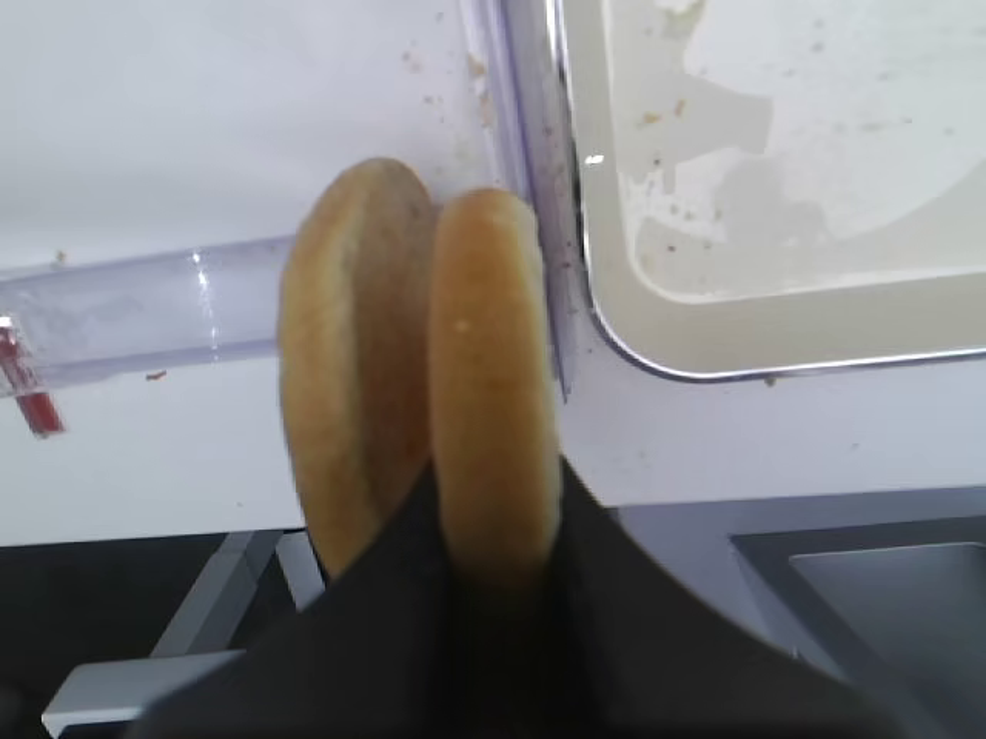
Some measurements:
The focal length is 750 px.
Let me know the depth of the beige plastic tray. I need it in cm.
18.8 cm

